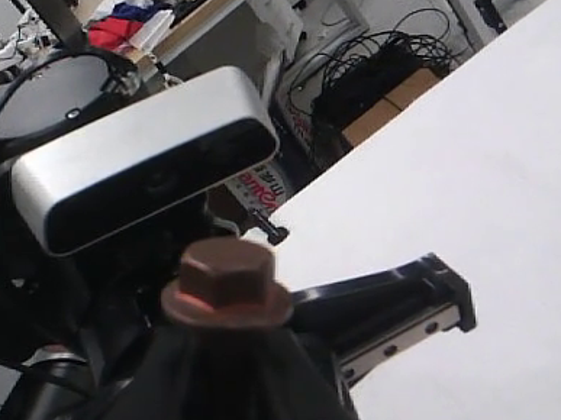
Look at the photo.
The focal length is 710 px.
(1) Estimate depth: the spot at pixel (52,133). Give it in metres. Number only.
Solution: 0.212
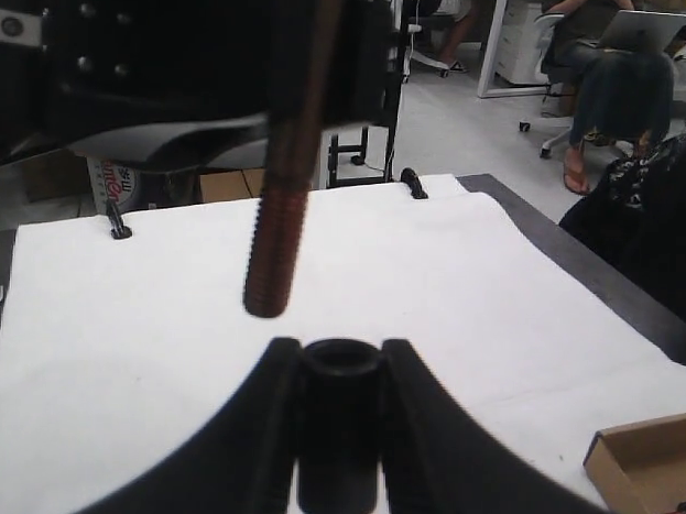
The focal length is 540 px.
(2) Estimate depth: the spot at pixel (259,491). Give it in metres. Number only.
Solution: 0.066
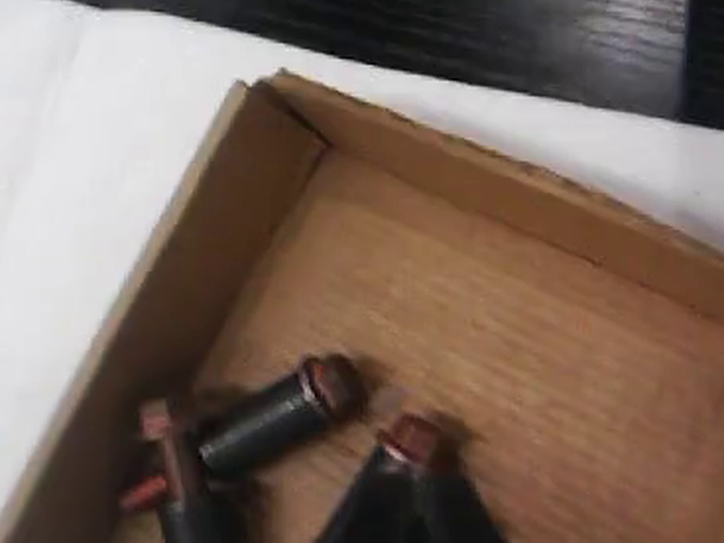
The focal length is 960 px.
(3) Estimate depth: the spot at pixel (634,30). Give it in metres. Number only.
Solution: 0.257
